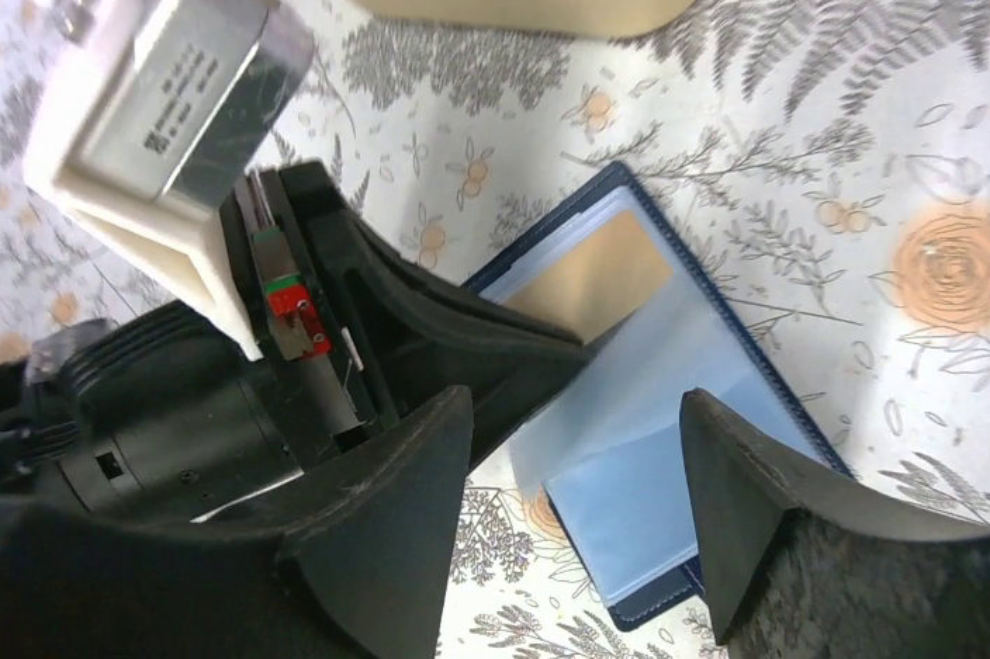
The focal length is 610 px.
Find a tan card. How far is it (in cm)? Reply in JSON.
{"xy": [611, 273], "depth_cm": 24.2}
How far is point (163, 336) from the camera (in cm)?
15.1
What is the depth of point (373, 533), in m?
0.081
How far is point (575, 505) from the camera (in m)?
0.236
